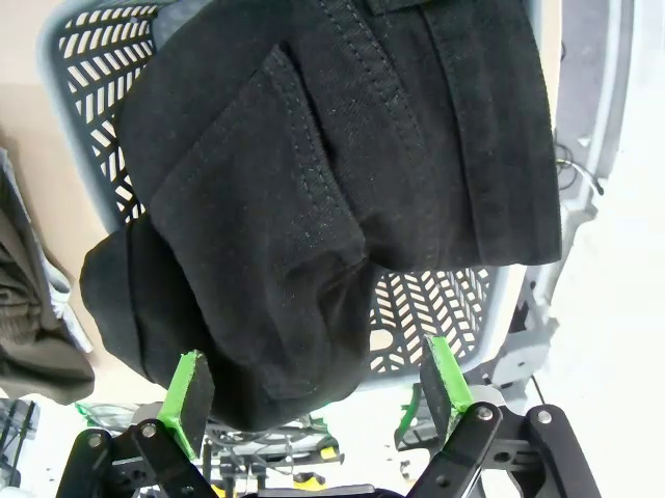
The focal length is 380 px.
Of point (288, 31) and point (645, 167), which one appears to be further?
point (645, 167)

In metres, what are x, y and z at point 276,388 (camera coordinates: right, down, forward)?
(-0.027, 0.063, 0.176)

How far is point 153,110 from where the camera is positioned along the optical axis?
0.14m

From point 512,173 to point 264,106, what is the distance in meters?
0.10

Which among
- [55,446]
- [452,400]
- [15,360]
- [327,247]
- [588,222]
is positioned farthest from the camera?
[588,222]

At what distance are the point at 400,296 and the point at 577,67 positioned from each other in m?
1.31

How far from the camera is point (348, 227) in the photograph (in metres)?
0.12

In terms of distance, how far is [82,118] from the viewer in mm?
148

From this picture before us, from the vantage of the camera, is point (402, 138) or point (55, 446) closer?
point (402, 138)

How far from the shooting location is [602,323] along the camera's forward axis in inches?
52.80

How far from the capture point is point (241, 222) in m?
0.14

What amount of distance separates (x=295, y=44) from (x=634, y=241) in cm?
155.8

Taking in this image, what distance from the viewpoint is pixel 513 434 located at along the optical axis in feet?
0.29

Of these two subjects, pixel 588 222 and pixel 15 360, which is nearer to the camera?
pixel 15 360

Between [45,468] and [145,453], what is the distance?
1.03 metres

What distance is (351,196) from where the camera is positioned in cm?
11.8

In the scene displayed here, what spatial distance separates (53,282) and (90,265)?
10.10 inches

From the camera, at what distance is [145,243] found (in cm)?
17.0

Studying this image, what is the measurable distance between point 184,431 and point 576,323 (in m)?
1.89

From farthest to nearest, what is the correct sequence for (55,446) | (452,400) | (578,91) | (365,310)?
(578,91) → (55,446) → (365,310) → (452,400)

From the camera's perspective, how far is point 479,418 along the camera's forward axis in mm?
89

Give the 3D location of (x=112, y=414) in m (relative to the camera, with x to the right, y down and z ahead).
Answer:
(-0.586, 0.418, 0.834)

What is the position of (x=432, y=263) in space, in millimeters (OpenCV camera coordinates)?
(46, 2, 167)
